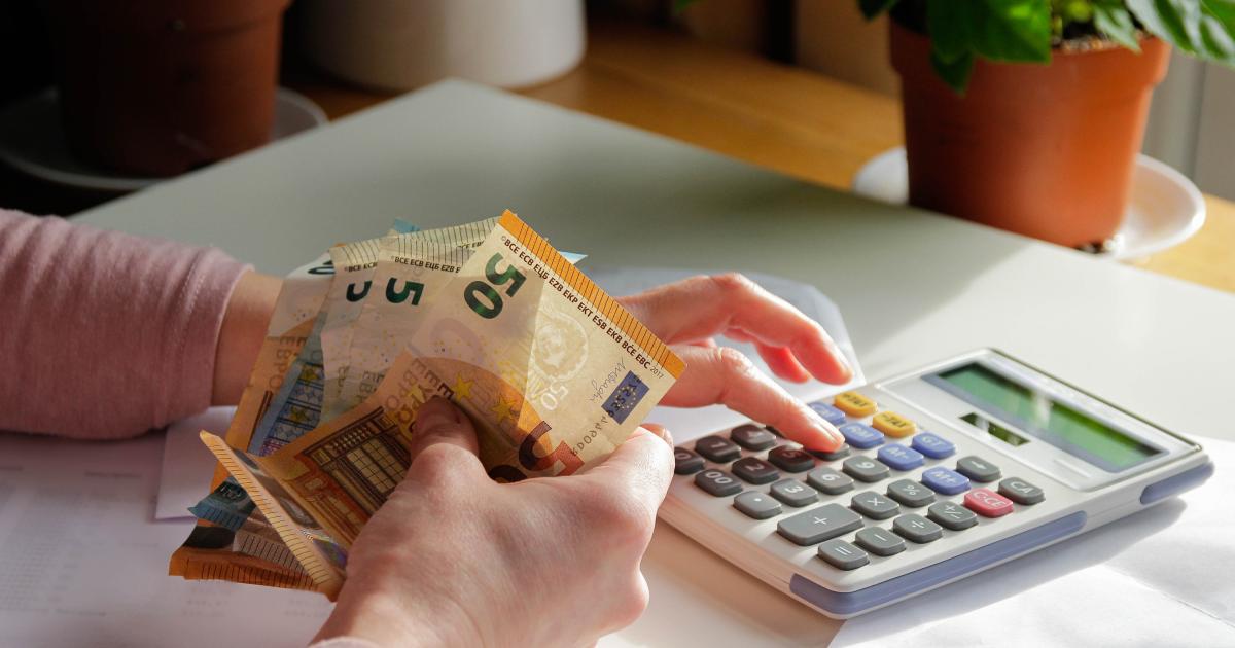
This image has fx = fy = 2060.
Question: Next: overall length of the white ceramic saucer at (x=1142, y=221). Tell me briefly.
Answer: Roughly 16.5 cm.

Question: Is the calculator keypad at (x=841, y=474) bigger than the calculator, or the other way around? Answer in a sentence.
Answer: The calculator is the bigger object.

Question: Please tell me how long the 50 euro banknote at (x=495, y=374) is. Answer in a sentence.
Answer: I'd put the 50 euro banknote at (x=495, y=374) at 12.7 cm.

